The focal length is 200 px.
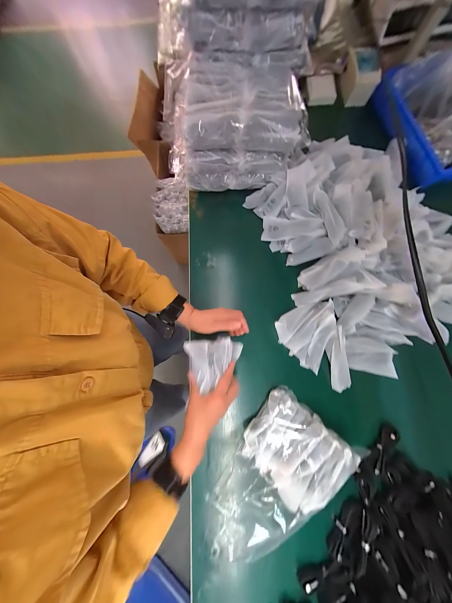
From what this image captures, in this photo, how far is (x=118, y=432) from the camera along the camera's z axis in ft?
0.69

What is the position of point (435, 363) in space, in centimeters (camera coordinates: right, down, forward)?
(55.8, 16.6, 52.0)

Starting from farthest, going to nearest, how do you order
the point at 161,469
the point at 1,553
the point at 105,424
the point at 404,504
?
1. the point at 404,504
2. the point at 161,469
3. the point at 105,424
4. the point at 1,553

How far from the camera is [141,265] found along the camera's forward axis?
0.38m

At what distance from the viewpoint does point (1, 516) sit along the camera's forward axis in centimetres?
13.0

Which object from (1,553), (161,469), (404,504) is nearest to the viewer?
(1,553)

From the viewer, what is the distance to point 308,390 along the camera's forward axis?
48.5cm

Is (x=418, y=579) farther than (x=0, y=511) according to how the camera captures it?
Yes

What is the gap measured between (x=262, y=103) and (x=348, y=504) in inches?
34.79

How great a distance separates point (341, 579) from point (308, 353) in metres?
0.45

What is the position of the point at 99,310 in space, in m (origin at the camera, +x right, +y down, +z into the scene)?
(-0.143, 0.010, 0.222)

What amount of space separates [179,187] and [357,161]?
0.70m

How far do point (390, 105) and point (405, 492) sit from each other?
998mm

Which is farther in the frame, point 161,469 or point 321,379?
point 321,379

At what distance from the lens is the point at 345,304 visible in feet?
1.60

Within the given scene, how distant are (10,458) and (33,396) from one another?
4.1 cm

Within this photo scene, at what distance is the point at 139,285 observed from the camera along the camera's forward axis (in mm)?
374

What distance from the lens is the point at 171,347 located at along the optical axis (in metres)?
0.70

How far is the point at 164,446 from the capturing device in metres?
0.33

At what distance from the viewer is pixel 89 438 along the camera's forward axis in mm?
184

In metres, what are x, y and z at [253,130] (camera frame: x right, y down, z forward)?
(0.059, -0.365, 0.417)

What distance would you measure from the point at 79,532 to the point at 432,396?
75.6 cm

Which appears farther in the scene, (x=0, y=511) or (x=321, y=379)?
(x=321, y=379)
